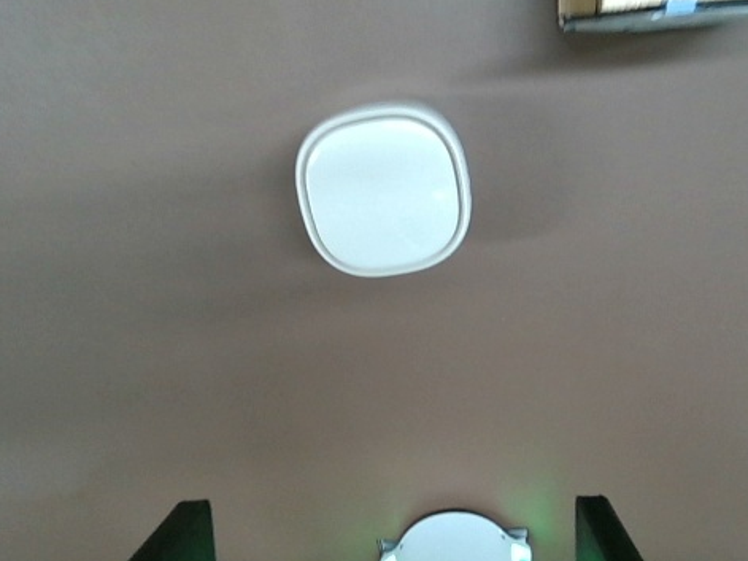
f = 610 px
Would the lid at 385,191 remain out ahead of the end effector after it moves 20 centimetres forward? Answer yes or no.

Yes

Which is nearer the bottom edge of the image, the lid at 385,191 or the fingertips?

The fingertips are closer to the bottom edge than the lid at 385,191.

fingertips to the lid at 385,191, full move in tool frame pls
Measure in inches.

It's 1.3 inches to the left, 3.2 inches up and 12.9 inches forward.

